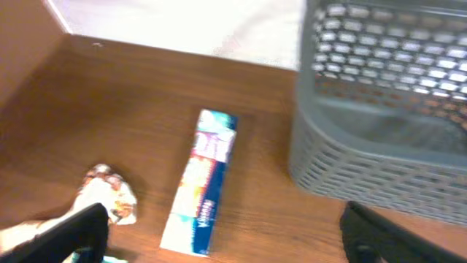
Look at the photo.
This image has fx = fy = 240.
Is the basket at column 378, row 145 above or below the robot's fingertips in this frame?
In the frame, the basket at column 378, row 145 is above the robot's fingertips.
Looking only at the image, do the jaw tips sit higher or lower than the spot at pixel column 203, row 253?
In the image, the jaw tips appear higher than the spot at pixel column 203, row 253.
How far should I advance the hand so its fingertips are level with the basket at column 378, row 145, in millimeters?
Around 111 mm to go.
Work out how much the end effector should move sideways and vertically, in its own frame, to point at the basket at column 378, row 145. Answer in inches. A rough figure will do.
Go 5 in right and 1 in down.
